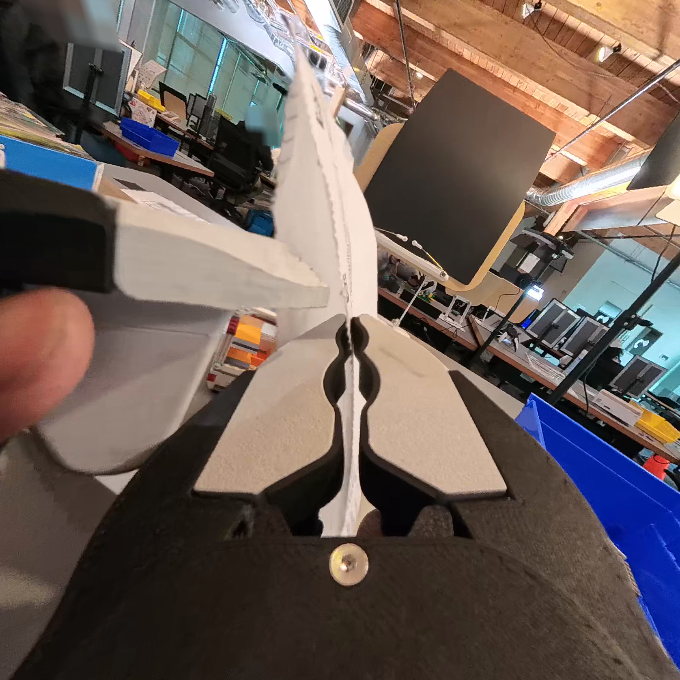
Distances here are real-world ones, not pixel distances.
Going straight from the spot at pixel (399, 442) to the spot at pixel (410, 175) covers 70.9 centimeters.
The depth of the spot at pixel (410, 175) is 66.7 centimeters.
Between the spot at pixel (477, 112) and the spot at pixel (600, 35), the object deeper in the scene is the spot at pixel (600, 35).
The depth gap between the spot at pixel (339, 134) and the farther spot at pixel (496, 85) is 450.5 centimeters.
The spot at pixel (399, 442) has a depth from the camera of 7.3 centimeters.
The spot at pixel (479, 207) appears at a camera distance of 65.2 centimeters.
